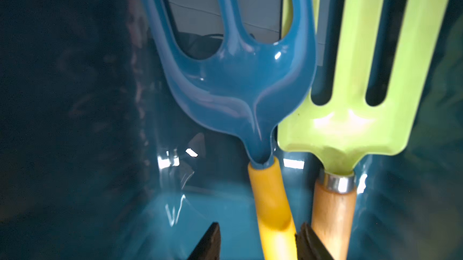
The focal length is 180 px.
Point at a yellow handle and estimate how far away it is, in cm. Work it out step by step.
Position in the image: (276, 225)
Edge pixels: (259, 231), (294, 224)
Span in pixels = sqrt((294 - 259)^2 + (231 - 224)^2) = 36 px
Actual span ≈ 2.1 cm
Distance = focal length * actual span / span in pixels = 180 * 2.1 / 36 = 10.5 cm
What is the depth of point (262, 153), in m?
0.101
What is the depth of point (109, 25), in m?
0.076
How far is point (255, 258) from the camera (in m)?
0.137
